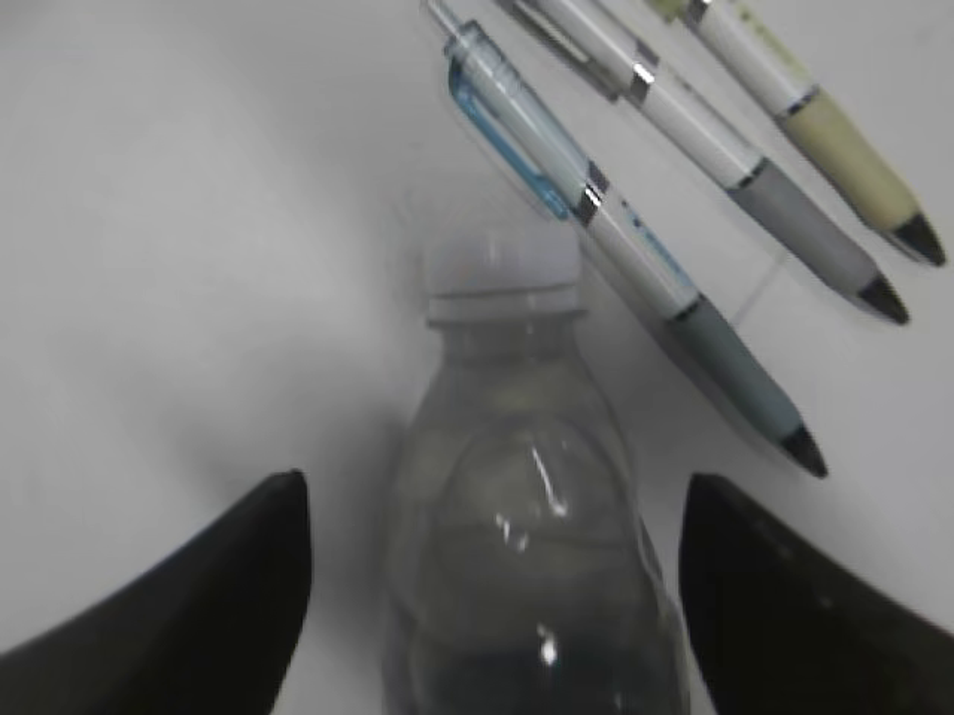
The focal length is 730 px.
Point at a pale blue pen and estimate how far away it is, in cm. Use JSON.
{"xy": [492, 93], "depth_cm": 17.7}
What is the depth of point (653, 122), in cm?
18.3
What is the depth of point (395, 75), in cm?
17.5
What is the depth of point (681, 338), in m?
0.185
